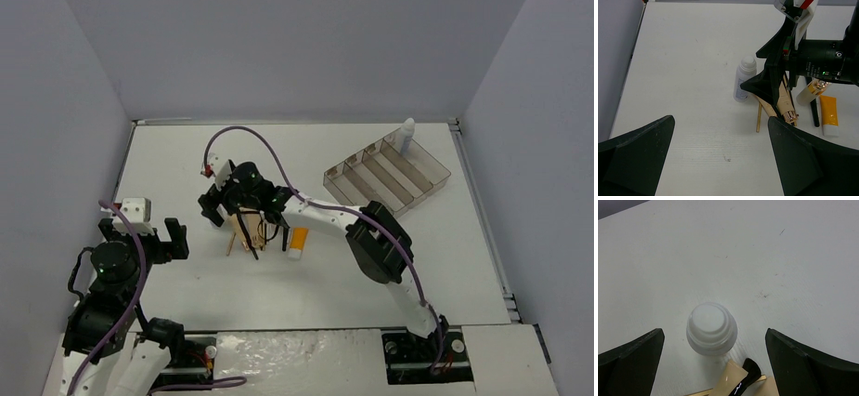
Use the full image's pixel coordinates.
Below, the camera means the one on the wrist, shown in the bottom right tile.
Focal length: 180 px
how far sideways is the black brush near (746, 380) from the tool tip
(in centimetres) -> 4.4 cm right.
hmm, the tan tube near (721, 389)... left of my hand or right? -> Right.
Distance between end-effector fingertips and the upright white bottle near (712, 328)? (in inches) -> 1.5 in.
